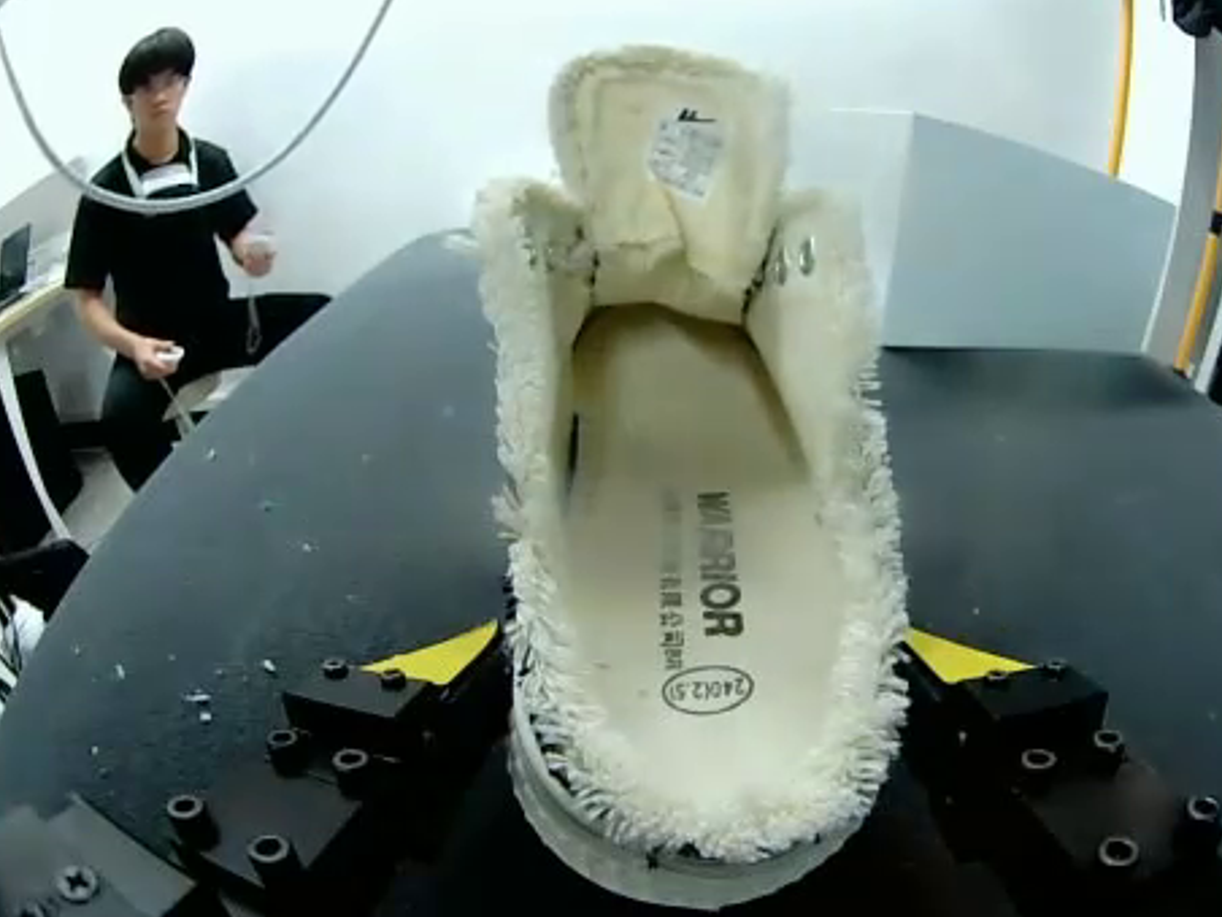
the shoe width across - 72 millimetres.
the insole distance from lens - 122 millimetres.
the shoe z-depth - 149 millimetres.
